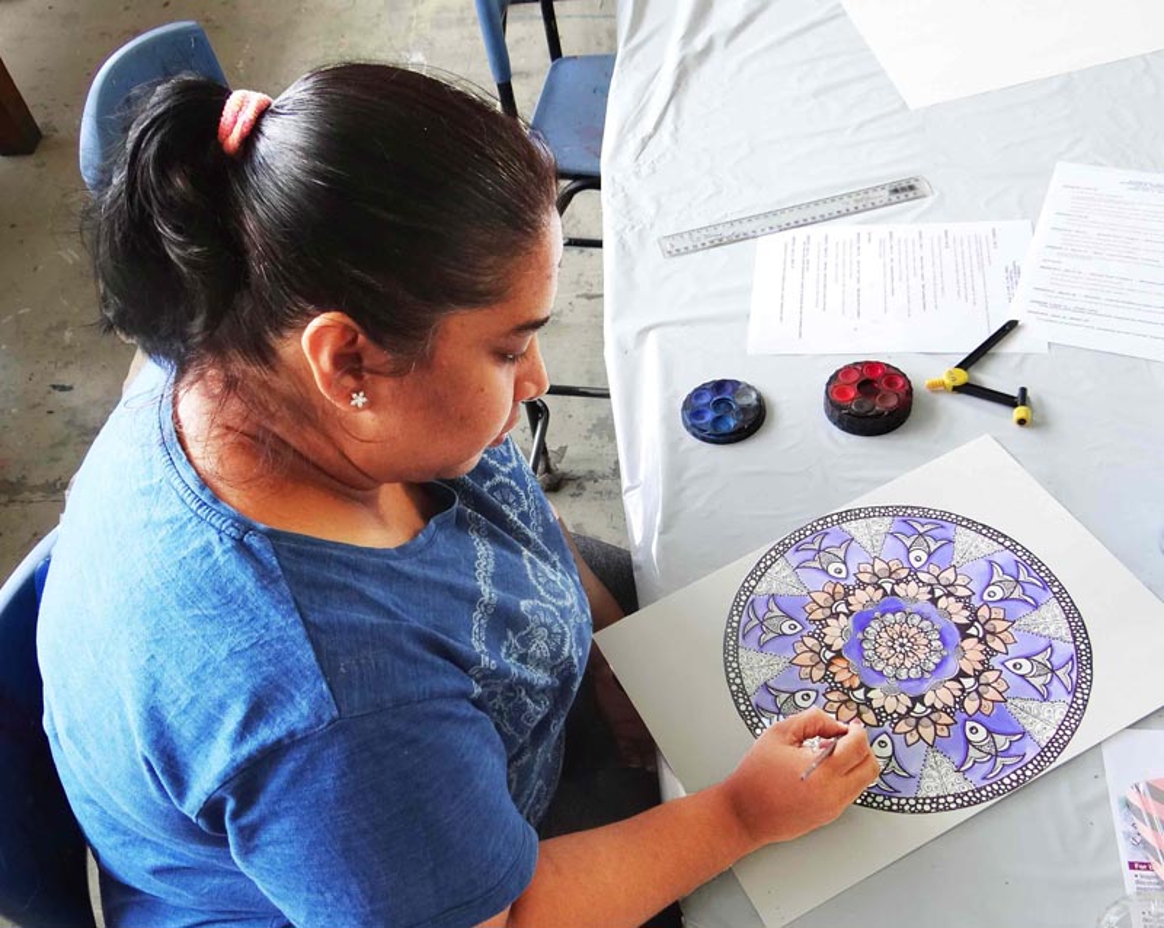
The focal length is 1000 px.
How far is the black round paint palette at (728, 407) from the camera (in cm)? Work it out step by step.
Edge pixels: (680, 411), (766, 411)
Physical span ≈ 8.4 cm
Apparent span = 766 − 680 = 86 px
Depth = focal length × physical span / apparent span = 1000 × 8.4 / 86 = 97.7 cm
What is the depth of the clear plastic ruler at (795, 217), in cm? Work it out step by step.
Edge pixels: (660, 250), (930, 184)
Physical span ≈ 31.5 cm
Apparent span = √((930 − 660)² + (250 − 184)²) = 278 px
Depth = focal length × physical span / apparent span = 1000 × 31.5 / 278 = 113.3 cm
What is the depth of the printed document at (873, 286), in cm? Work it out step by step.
Edge pixels: (753, 286), (1017, 286)
Physical span ≈ 27.9 cm
Apparent span = 1017 − 753 = 264 px
Depth = focal length × physical span / apparent span = 1000 × 27.9 / 264 = 105.7 cm
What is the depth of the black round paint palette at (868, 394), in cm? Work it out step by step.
Edge pixels: (824, 398), (913, 398)
Physical span ≈ 8.4 cm
Apparent span = 913 − 824 = 89 px
Depth = focal length × physical span / apparent span = 1000 × 8.4 / 89 = 94.4 cm
